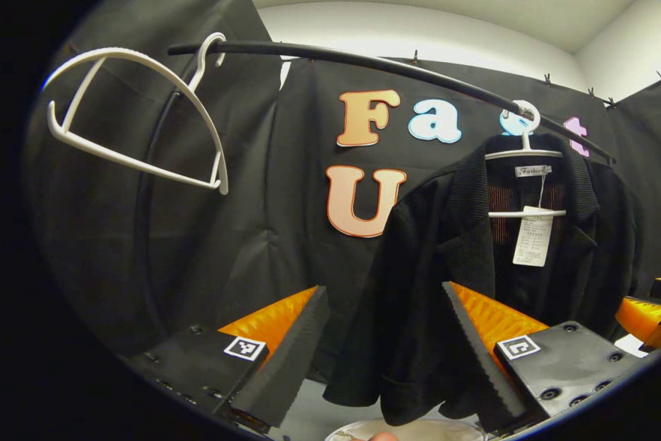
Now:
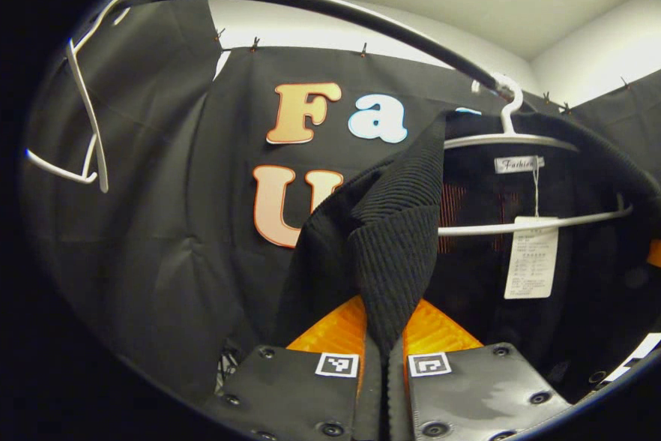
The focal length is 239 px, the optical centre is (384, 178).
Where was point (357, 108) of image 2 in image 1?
[415, 112]
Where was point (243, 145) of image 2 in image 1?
[314, 148]
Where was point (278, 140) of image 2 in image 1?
[347, 143]
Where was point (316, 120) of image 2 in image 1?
[380, 124]
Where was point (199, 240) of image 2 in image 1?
[276, 232]
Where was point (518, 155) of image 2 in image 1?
[532, 164]
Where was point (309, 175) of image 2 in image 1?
[376, 174]
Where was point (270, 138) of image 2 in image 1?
[340, 142]
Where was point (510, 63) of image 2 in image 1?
[556, 57]
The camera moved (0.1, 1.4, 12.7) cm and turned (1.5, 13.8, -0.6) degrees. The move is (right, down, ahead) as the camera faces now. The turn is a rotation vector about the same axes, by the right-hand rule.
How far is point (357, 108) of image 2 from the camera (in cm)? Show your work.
Match in image 1: (415, 112)
Lens distortion: too large to triangulate
Estimated depth: about 89.8 cm
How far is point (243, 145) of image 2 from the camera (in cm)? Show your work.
Match in image 1: (314, 148)
Lens distortion: too large to triangulate
Estimated depth: about 81.7 cm
